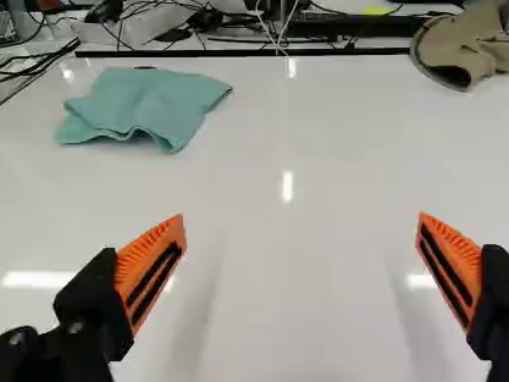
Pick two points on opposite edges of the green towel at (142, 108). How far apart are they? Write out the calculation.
Physical span ~ 19.1 cm
Opposite edges: (65, 102), (204, 113)
Span in pixels = sqrt((204 - 65)**2 + (113 - 102)**2) = 139 px
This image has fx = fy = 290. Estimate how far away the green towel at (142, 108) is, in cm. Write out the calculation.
Distance = focal length * physical span / span in pixels = 290 * 19.1 / 139 = 39.8 cm
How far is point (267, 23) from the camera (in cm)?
67.6
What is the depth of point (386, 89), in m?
0.515
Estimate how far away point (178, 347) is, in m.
0.205
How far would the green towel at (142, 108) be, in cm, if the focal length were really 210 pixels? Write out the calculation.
Distance = focal length * physical span / span in pixels = 210 * 19.1 / 139 = 28.9 cm
